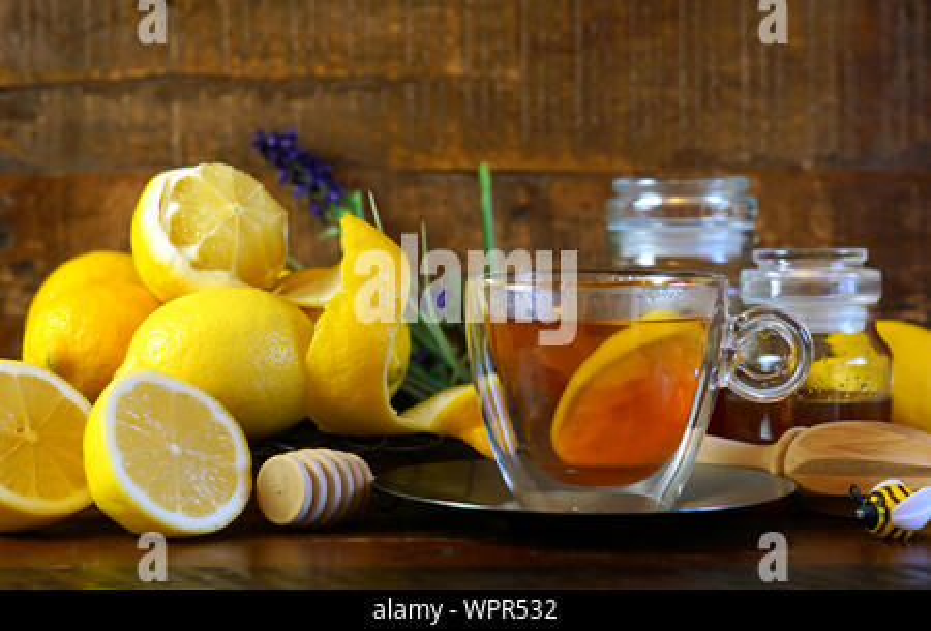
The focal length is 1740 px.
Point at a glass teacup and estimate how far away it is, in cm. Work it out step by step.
Pixel: (615, 379)
Edge pixels: (483, 400), (809, 346)
Apparent span = √((809 − 483)² + (400 − 346)²) = 330 px
Physical span ≈ 10.8 cm
Depth = focal length × physical span ÷ apparent span = 1740 × 10.8 ÷ 330 = 56.9 cm
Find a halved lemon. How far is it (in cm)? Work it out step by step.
Pixel: (166, 458)
Edge pixels: (96, 404), (238, 514)
Apparent span = √((238 − 96)² + (514 − 404)²) = 180 px
Physical span ≈ 5.9 cm
Depth = focal length × physical span ÷ apparent span = 1740 × 5.9 ÷ 180 = 57.0 cm
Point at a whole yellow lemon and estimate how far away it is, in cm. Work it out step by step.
Pixel: (232, 352)
Edge pixels: (145, 321), (305, 381)
Apparent span = √((305 − 145)² + (381 − 321)²) = 171 px
Physical span ≈ 6.3 cm
Depth = focal length × physical span ÷ apparent span = 1740 × 6.3 ÷ 171 = 64.1 cm
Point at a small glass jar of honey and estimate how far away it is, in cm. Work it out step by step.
Pixel: (834, 340)
Edge pixels: (799, 425), (836, 249)
Apparent span = √((836 − 799)² + (425 − 249)²) = 180 px
Physical span ≈ 6.6 cm
Depth = focal length × physical span ÷ apparent span = 1740 × 6.6 ÷ 180 = 63.8 cm
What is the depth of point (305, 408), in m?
0.67
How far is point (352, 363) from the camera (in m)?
0.65
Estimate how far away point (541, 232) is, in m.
0.94
